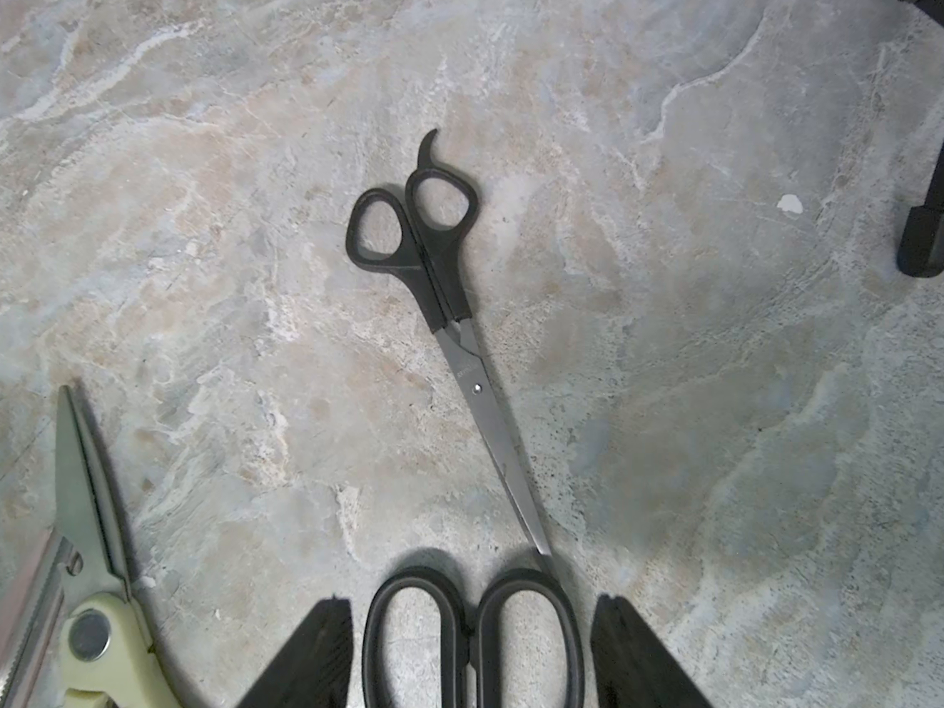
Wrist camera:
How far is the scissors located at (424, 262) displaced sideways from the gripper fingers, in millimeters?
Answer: left 15 millimeters
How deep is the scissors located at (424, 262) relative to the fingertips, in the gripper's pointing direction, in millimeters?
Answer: 116 millimeters
